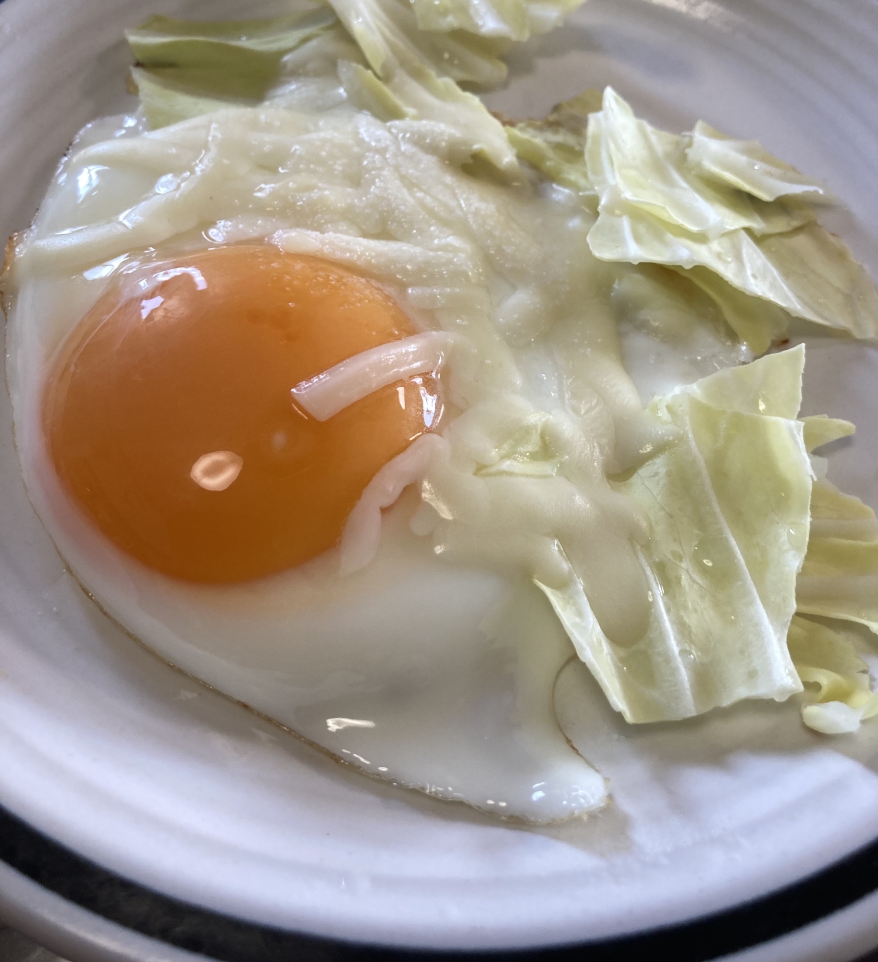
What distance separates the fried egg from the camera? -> Roughly 4.4 inches.
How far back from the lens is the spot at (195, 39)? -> I'd say 5.6 inches.
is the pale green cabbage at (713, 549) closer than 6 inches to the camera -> yes
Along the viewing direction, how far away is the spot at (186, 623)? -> Approximately 4.3 inches.
